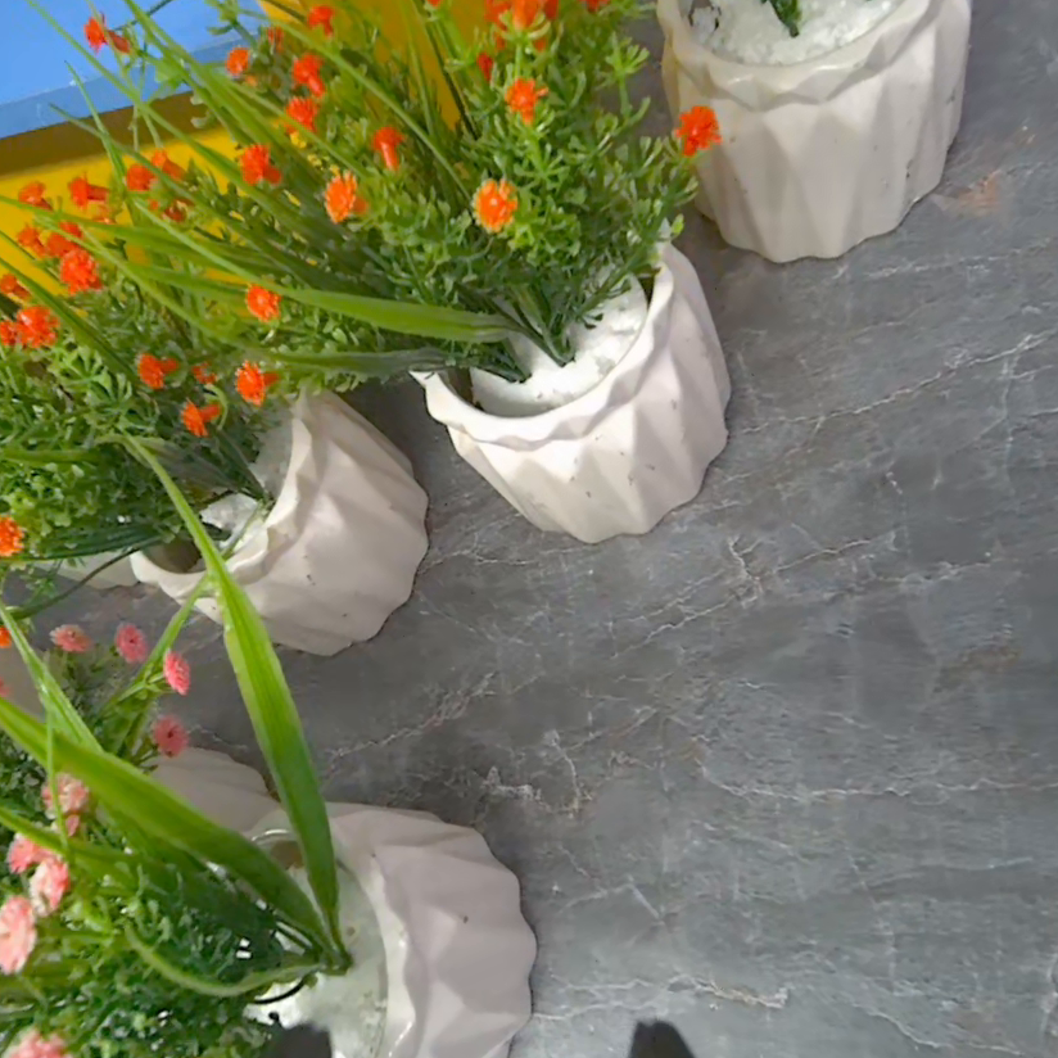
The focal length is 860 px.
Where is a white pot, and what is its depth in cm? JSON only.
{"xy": [596, 462], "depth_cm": 25.7}
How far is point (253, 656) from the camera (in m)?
0.197
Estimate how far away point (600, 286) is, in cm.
21.9
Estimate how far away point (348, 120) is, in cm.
19.4
